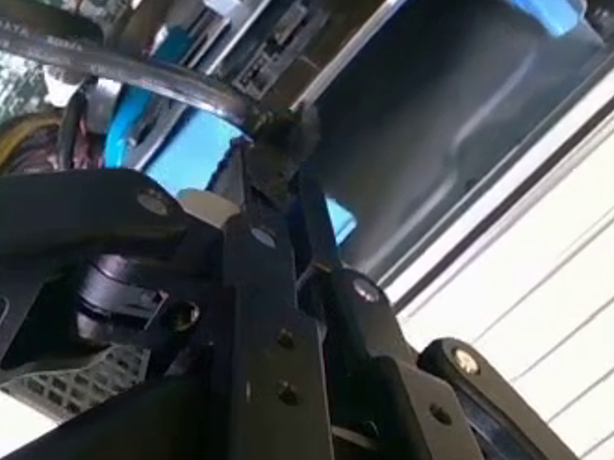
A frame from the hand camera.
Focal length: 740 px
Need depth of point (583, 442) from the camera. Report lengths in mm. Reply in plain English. About 454 millimeters.
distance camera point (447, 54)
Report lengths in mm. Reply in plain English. Approximately 254 millimeters.
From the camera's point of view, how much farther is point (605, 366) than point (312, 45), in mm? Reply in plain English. I'd say 251 millimeters.
